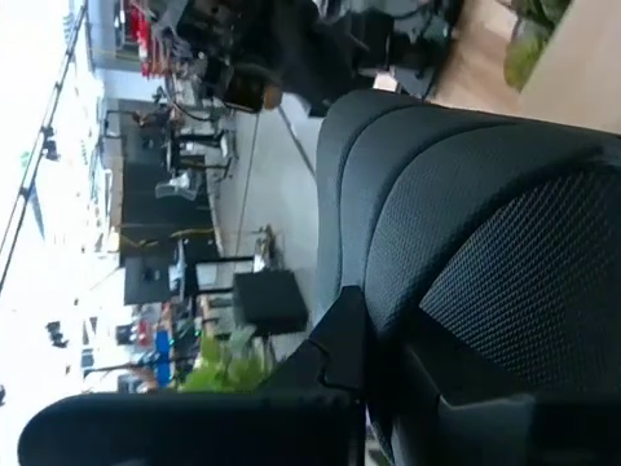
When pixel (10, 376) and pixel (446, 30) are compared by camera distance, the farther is pixel (10, 376).
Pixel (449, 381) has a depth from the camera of 6.0 centimeters.
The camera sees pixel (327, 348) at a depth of 7.0 centimeters.
